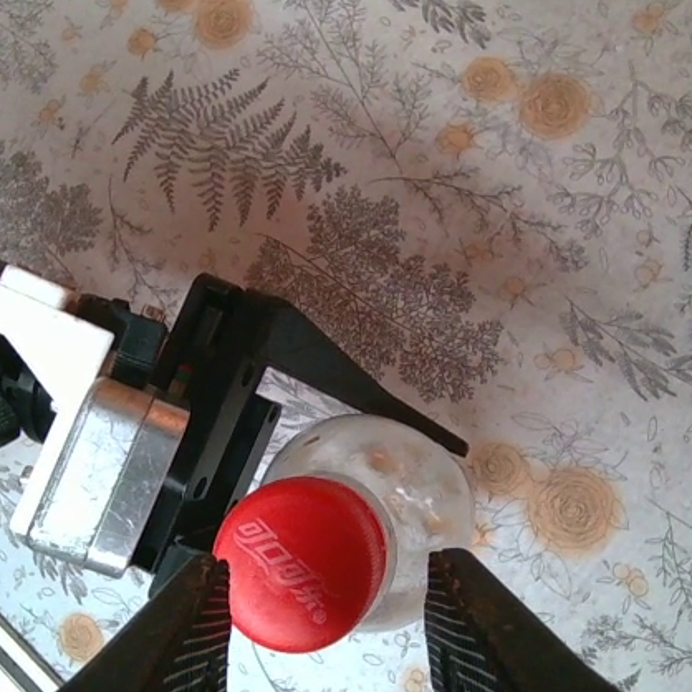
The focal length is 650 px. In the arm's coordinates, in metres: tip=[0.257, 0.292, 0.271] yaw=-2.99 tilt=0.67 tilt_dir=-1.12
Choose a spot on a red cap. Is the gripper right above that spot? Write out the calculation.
Red cap: at (300, 562)
Going straight down, the gripper lands at: (347, 569)
Offset right in the picture ≈ -0.008 m
Offset up in the picture ≈ 0.001 m
Picture right, in the arm's axes = (cos(yaw), sin(yaw)) = (cos(-2.99), sin(-2.99)) = (-0.989, -0.151)
Picture up, in the arm's axes = (-sin(yaw), cos(yaw)) = (0.151, -0.989)
Move = offset right · picture right + offset up · picture up = -0.008 · (-0.989, -0.151) + 0.001 · (0.151, -0.989) = (0.008, 0.000) m
Goal = tip + move = (0.257, 0.292) + (0.008, 0.000) = (0.265, 0.292) m
Distance to move = √(0.008² + 0.000²) = 0.008 m
Lined up (within 0.02 m)? 0.008 < 0.02, so yes
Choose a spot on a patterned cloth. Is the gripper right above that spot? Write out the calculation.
Patterned cloth: at (580, 163)
Going straight down, the gripper lands at: (347, 569)
Offset right in the picture ≈ 0.086 m
Offset up in the picture ≈ 0.182 m
Picture right, in the arm's axes = (cos(yaw), sin(yaw)) = (cos(-2.99), sin(-2.99)) = (-0.989, -0.151)
Picture up, in the arm's axes = (-sin(yaw), cos(yaw)) = (0.151, -0.989)
Move = offset right · picture right + offset up · picture up = 0.086 · (-0.989, -0.151) + 0.182 · (0.151, -0.989) = (-0.058, -0.193) m
Goal = tip + move = (0.257, 0.292) + (-0.058, -0.193) = (0.199, 0.099) m
Distance to move = √((-0.058)² + (-0.193)²) = 0.202 m
Lined up (within 0.02 m)? 0.202 ≥ 0.02, so no
